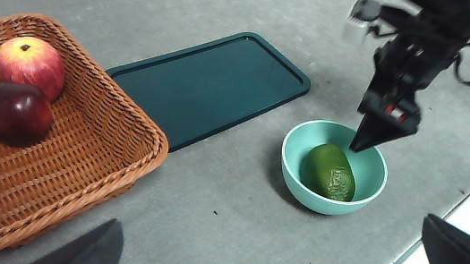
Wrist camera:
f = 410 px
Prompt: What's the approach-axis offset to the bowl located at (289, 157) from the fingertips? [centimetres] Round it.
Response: 33

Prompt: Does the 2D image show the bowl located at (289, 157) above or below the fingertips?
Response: above

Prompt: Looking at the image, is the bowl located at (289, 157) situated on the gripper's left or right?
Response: right

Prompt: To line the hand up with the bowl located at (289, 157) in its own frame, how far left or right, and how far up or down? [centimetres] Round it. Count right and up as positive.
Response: 2, -13

